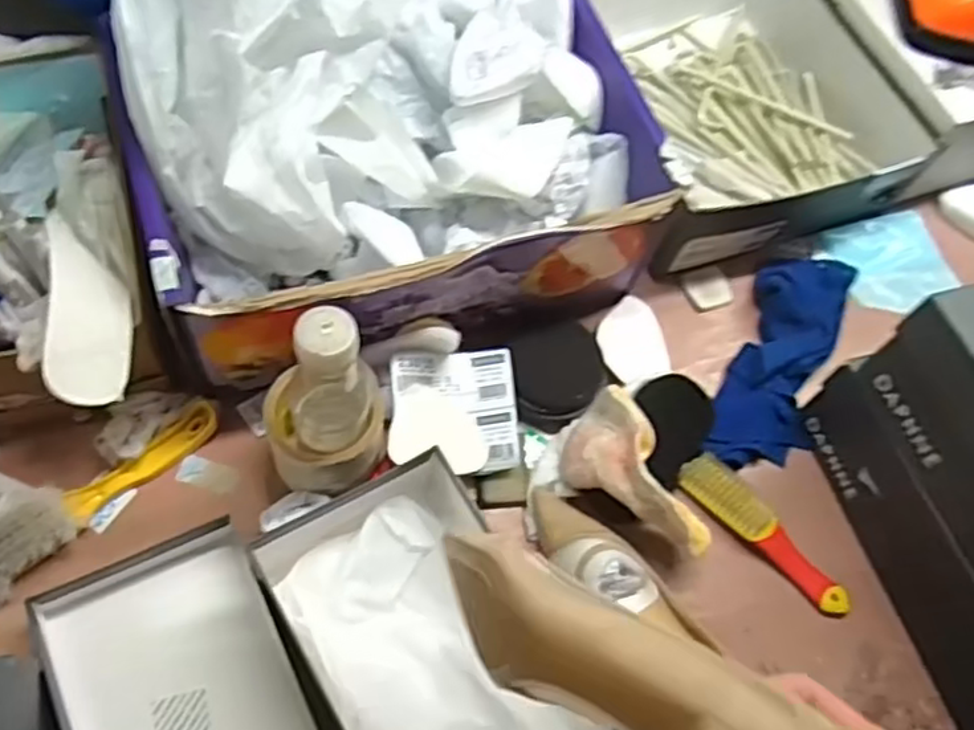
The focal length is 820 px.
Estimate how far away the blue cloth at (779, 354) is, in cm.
72.1
